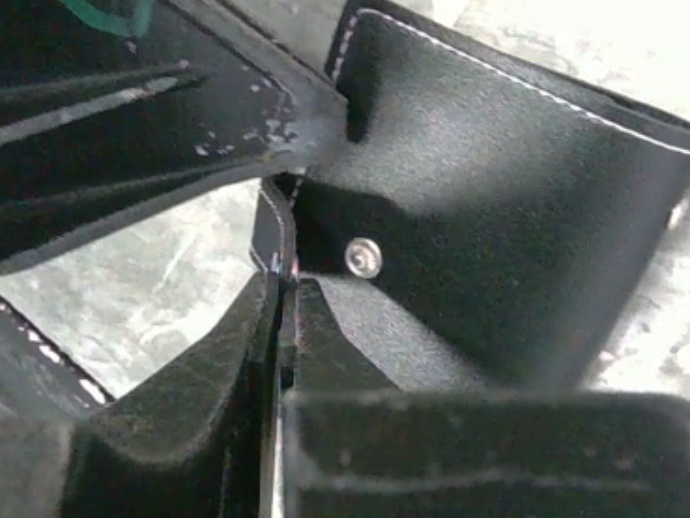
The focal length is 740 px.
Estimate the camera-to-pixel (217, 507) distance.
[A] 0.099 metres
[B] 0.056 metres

[B]

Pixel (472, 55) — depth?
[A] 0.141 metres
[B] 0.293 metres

[A]

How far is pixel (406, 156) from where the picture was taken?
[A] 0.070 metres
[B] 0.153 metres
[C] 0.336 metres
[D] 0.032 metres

[B]

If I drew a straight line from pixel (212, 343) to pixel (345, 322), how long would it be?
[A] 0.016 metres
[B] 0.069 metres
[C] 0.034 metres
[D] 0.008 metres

[B]

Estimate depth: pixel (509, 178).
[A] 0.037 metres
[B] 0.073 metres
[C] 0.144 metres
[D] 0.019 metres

[C]

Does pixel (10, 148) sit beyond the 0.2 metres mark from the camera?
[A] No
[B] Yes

[A]

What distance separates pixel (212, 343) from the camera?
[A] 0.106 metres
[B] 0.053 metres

[A]

